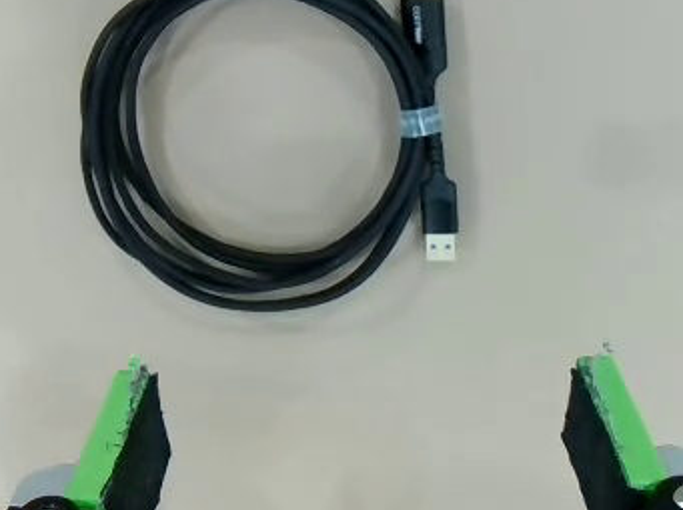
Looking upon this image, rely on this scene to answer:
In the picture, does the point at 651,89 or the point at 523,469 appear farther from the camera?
the point at 523,469

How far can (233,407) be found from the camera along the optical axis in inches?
13.41

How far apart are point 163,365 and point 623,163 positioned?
229 mm

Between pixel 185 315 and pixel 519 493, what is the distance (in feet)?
0.597

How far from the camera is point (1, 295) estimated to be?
1.116ft

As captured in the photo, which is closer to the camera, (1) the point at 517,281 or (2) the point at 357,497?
(1) the point at 517,281

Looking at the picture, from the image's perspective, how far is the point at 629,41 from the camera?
274mm

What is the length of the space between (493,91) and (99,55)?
0.165 meters

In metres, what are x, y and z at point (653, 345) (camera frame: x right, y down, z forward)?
(0.142, 0.043, 0.309)

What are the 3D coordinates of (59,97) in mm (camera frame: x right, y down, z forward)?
(-129, -70, 308)

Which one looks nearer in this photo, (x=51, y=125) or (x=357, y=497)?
(x=51, y=125)

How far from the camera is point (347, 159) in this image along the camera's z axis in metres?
0.301

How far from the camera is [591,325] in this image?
12.19 inches

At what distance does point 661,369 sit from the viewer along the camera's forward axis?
0.312 meters

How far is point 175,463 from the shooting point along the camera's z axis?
354 millimetres

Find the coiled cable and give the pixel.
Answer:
(269, 123)

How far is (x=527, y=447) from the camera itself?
330mm

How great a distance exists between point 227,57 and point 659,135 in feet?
0.611
